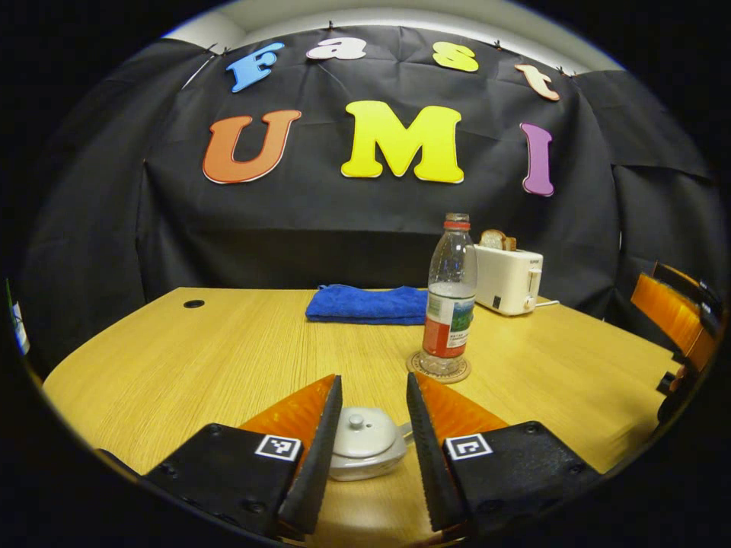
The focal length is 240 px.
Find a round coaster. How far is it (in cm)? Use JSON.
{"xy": [459, 375], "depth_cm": 27.2}
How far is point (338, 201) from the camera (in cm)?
59.4
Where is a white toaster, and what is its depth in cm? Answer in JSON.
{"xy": [510, 269], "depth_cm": 45.6}
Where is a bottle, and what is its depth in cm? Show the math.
Location: (452, 275)
Edge pixels: (428, 293), (474, 298)
Size in the image = √((474 − 428)² + (298 − 293)²) = 46 px
True size ≈ 5.0 cm
Depth = focal length × true size / size in the image = 240 × 5.0 / 46 = 26.1 cm
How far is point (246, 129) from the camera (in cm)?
53.0
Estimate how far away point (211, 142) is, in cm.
51.0
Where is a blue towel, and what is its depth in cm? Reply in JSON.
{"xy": [347, 305], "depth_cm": 47.9}
